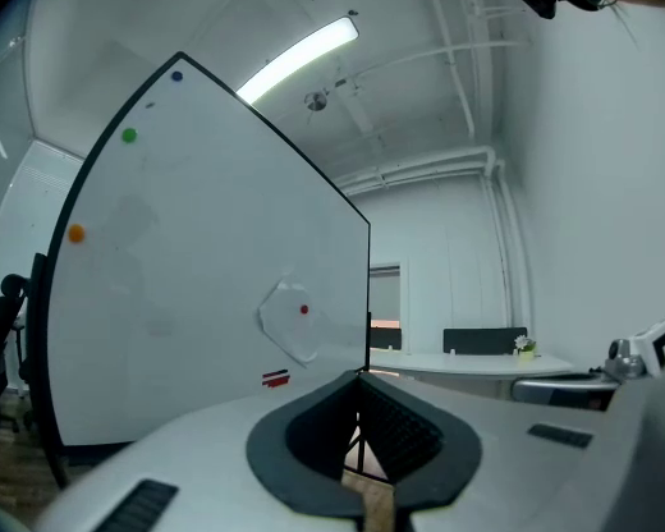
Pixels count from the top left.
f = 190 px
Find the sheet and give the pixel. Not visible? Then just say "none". [289, 322]
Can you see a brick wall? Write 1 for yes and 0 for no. 0
